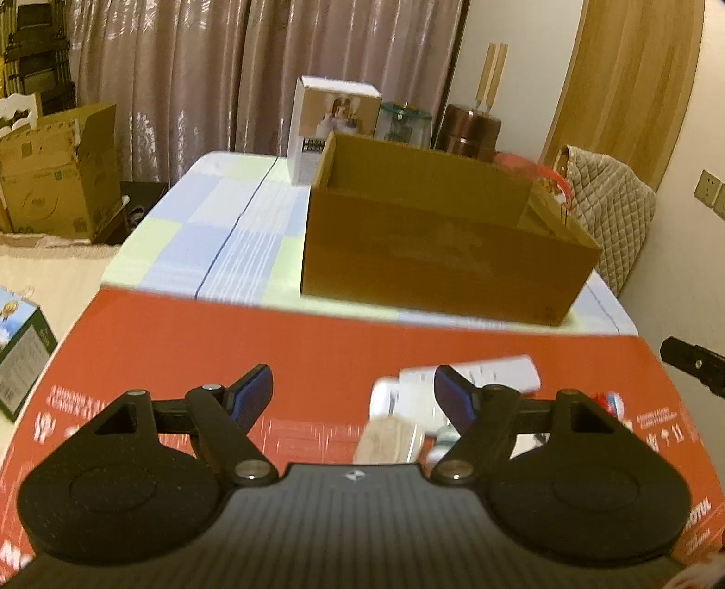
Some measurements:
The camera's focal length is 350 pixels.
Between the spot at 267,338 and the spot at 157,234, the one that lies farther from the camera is the spot at 157,234.
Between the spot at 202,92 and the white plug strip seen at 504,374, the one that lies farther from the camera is the spot at 202,92.
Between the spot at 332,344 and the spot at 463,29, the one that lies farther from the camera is the spot at 463,29.
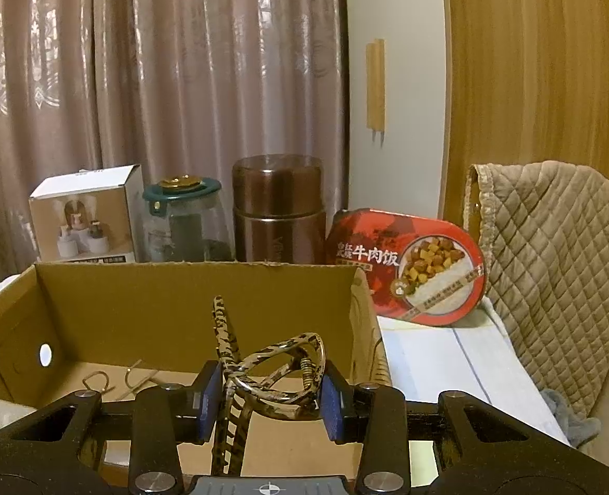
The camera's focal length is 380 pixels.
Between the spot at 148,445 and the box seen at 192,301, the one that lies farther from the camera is the box seen at 192,301.
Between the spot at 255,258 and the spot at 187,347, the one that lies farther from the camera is the spot at 255,258.
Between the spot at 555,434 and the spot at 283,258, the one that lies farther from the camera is the spot at 283,258.
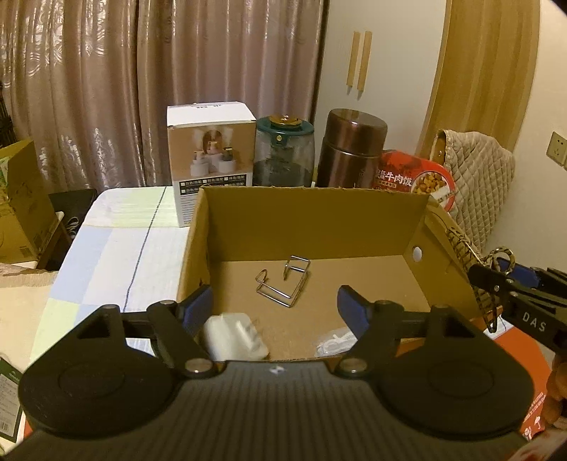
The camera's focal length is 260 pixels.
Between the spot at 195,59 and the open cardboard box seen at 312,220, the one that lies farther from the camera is the spot at 195,59.
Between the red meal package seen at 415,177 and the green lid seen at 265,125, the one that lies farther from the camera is the red meal package.
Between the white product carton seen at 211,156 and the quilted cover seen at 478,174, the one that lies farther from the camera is the quilted cover.
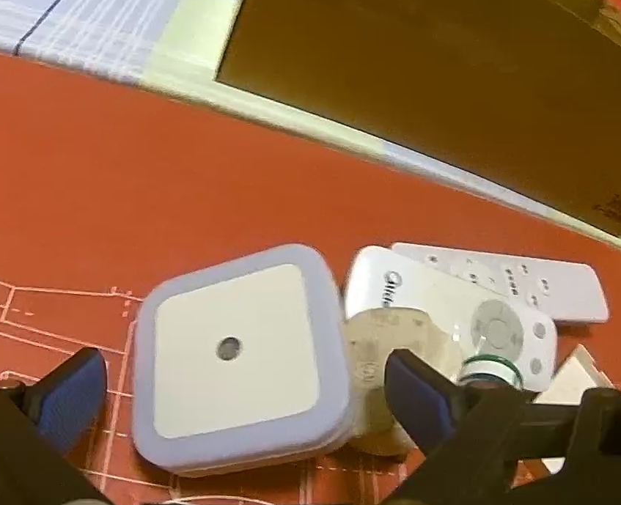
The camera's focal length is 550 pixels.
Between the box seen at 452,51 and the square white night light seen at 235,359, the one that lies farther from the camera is the box.
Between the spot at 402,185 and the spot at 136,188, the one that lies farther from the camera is the spot at 402,185.
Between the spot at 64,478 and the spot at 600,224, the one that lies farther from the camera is the spot at 600,224.
